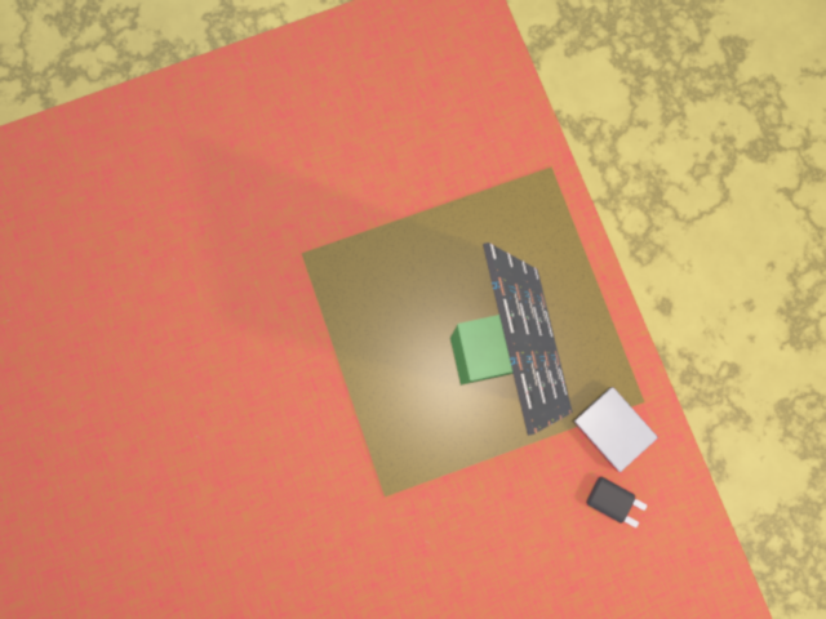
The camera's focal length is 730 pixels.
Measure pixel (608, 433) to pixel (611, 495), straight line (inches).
~2.8 in.

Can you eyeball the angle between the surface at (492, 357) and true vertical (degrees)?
~90°.

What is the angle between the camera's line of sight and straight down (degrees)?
~8°.

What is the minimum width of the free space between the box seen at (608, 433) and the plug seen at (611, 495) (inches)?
~0.5 in.

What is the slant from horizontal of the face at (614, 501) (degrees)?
~0°.

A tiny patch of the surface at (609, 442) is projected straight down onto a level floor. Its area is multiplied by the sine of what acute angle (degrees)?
~90°.

